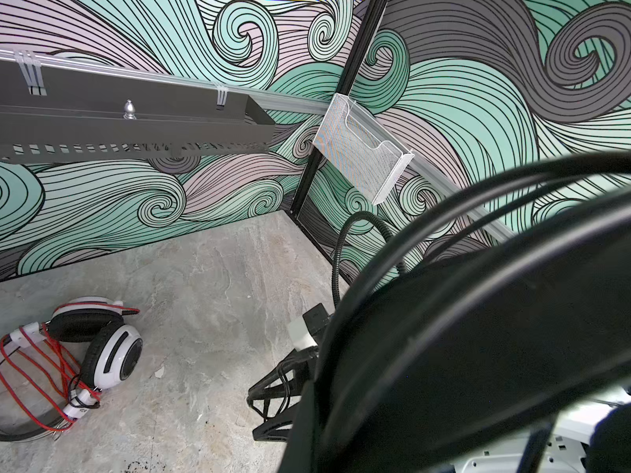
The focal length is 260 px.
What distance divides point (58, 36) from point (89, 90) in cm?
6.6

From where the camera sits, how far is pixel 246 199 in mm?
884

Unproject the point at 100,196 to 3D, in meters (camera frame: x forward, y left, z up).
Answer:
(0.584, 0.460, 0.081)

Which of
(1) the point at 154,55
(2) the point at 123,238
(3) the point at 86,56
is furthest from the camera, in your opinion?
(2) the point at 123,238

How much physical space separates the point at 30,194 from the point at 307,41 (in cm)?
63.8

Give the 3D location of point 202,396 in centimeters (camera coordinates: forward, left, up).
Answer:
(52.2, 22.3, -29.5)

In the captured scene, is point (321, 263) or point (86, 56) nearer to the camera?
point (86, 56)

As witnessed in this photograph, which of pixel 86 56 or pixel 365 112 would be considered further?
pixel 365 112

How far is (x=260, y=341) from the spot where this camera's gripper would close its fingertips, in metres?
0.595

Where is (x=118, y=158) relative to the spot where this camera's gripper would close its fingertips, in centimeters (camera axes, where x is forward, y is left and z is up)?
(30.6, 28.8, 15.9)

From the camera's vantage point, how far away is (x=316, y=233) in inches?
41.24

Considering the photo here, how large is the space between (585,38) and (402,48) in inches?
13.94

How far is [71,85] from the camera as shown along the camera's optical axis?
0.412 metres

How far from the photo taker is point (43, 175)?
49.7cm

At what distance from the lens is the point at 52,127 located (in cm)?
33.1

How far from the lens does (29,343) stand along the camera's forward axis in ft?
1.517

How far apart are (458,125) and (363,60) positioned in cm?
32.5

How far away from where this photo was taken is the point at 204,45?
0.521m

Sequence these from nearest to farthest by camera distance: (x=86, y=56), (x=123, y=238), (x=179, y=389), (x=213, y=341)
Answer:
(x=86, y=56) < (x=179, y=389) < (x=213, y=341) < (x=123, y=238)

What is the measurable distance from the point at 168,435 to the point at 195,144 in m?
0.476

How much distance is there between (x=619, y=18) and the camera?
435 mm

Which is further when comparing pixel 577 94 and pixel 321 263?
pixel 321 263

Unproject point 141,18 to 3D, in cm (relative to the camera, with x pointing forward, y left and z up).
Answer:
(44.1, 27.7, 32.6)

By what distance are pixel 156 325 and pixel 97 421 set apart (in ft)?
0.576

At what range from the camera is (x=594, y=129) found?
18.81 inches

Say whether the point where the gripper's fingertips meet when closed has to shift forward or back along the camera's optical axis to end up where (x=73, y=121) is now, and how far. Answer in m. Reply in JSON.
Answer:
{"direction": "forward", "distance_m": 0.246}

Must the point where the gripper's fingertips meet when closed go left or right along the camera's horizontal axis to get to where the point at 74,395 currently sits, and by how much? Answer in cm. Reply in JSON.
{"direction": "left", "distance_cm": 37.0}
